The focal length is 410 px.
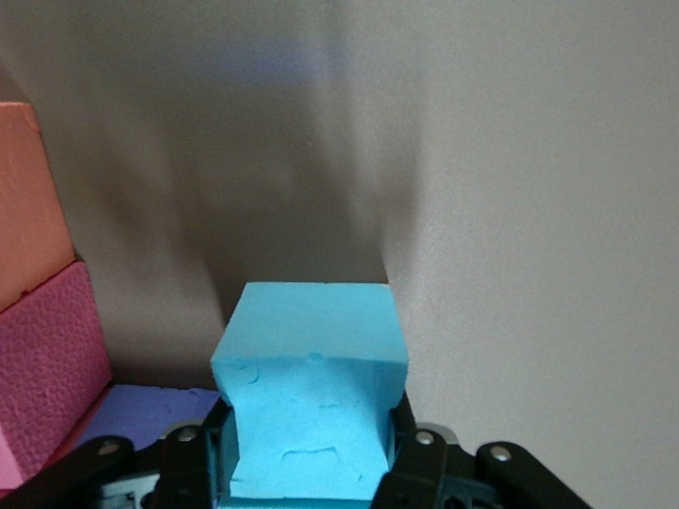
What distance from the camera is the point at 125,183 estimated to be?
0.159 metres

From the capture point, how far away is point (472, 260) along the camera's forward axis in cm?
17.6

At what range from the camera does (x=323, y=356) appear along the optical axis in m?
0.129

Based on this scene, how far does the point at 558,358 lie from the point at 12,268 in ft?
0.747

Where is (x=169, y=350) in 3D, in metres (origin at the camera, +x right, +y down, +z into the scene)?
(-0.080, 0.042, 0.189)

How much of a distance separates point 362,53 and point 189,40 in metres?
0.060

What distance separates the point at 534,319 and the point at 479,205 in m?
0.063

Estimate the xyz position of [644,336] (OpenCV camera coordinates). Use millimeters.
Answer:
(143, 37, 194)

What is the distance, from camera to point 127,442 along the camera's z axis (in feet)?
0.361

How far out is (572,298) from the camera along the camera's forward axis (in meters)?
0.185

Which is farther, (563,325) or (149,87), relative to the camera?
(563,325)

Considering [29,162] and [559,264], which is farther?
[559,264]

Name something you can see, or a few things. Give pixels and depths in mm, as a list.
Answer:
- orange block (27, 202): 144 mm
- blue block (313, 382): 132 mm

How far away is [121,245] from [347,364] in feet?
0.355

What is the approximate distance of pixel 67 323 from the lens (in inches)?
6.31

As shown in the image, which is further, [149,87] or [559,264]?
[559,264]

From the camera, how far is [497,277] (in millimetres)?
179

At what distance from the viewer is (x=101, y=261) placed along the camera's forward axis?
0.171 meters
